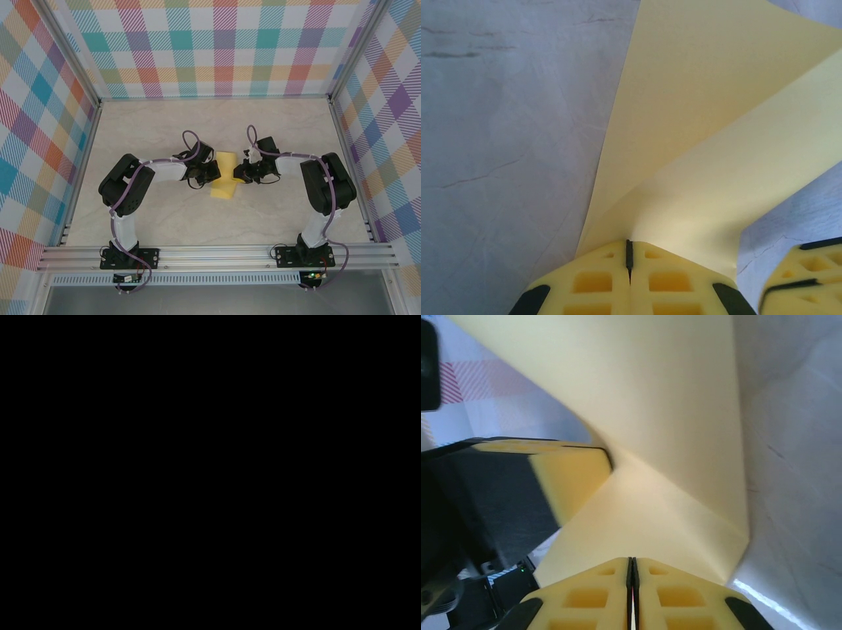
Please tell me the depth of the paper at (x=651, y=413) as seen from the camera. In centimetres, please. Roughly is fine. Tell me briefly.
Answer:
It's roughly 10 cm from the lens.
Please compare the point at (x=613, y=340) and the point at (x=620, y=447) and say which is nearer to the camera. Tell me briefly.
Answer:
The point at (x=613, y=340) sits closer.
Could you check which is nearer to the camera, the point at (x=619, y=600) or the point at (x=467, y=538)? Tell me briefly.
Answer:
The point at (x=619, y=600) is nearer.
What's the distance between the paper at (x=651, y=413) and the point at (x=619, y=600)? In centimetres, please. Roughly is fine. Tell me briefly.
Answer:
Just about 7 cm.
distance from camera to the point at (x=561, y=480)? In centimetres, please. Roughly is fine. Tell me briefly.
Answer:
Estimated at 12 cm.
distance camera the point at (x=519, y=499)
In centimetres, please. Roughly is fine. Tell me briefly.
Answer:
Its depth is about 11 cm.
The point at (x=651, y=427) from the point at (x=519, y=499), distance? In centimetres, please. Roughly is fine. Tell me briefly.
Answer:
It's about 7 cm.
